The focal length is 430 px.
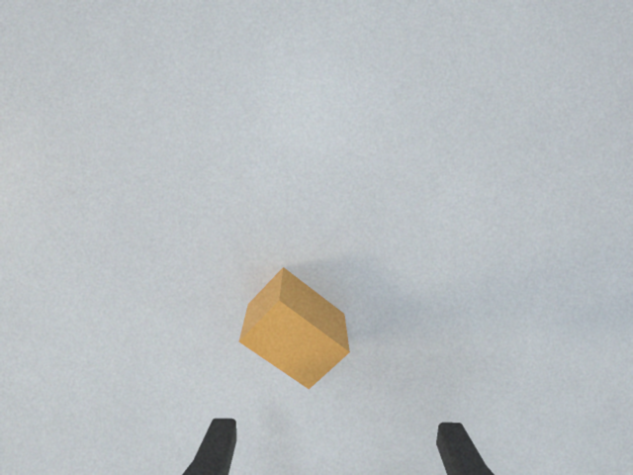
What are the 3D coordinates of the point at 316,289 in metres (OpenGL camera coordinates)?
(0.000, -0.023, -0.193)

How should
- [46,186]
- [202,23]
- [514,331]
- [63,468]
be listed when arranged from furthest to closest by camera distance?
[63,468], [514,331], [46,186], [202,23]

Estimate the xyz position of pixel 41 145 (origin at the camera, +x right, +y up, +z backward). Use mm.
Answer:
(-107, 35, -167)

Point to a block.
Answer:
(295, 330)

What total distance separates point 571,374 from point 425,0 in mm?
186

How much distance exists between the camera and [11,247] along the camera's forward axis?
183 millimetres

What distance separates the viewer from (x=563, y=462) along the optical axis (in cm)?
23.8

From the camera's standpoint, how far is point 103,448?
22.9cm

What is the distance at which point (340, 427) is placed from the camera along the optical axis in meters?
0.226

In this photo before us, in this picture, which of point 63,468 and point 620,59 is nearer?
point 620,59

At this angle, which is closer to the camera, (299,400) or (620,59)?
(620,59)

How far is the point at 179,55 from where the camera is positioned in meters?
0.155

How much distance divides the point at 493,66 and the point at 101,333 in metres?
0.202

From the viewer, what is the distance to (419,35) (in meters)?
0.154

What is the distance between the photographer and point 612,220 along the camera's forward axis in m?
0.183

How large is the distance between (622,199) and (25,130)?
0.788 ft

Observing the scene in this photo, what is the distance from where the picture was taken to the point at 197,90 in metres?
0.160

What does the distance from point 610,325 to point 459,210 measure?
98mm
